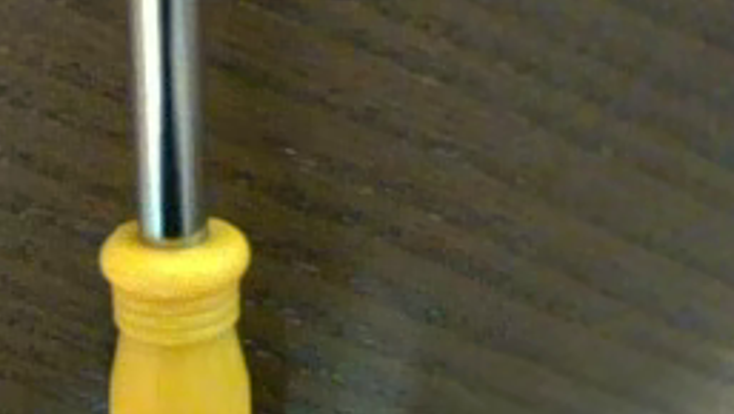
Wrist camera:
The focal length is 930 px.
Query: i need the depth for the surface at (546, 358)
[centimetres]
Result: 8.5
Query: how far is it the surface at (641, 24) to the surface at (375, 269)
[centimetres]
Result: 2.7
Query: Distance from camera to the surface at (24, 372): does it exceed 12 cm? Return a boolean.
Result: false
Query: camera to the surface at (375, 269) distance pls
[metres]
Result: 0.079
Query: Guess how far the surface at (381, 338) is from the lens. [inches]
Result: 3.2
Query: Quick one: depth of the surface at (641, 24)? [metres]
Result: 0.075
